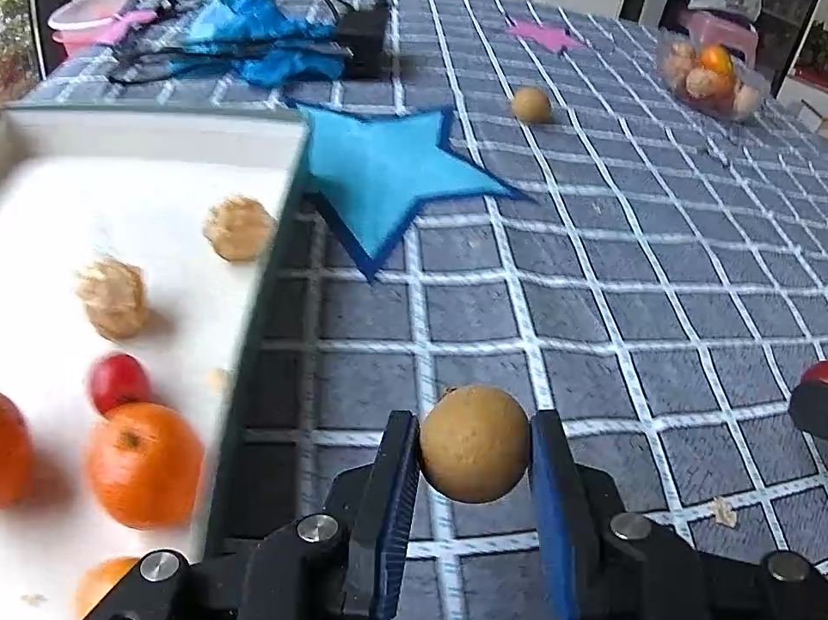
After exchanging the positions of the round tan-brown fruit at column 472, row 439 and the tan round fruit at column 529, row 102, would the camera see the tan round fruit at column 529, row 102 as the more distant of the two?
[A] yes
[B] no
[B]
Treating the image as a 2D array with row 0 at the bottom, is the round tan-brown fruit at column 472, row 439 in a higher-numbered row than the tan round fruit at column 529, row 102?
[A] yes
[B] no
[B]
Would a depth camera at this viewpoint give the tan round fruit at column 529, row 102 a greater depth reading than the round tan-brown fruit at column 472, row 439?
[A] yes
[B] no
[A]
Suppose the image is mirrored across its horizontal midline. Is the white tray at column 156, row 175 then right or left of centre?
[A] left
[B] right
[A]
